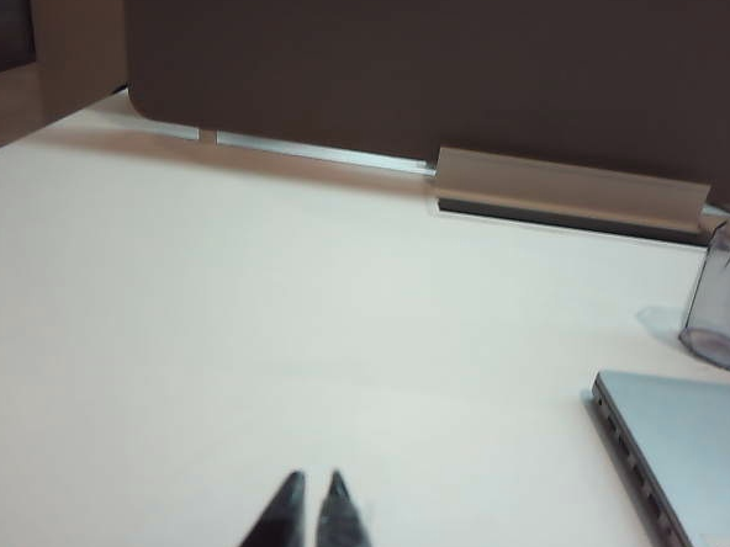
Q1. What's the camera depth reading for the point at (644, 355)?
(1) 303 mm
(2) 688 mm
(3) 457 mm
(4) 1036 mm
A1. 3

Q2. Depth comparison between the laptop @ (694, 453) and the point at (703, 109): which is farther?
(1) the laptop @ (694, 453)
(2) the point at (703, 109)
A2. 2

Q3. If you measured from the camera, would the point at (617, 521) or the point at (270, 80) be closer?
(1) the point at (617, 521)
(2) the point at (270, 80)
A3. 1

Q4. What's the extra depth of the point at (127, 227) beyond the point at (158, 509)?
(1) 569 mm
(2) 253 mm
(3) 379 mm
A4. 2

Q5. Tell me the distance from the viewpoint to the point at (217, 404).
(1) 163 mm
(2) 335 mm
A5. 2

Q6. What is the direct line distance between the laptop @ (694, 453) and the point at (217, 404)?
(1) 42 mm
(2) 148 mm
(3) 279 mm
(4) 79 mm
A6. 3

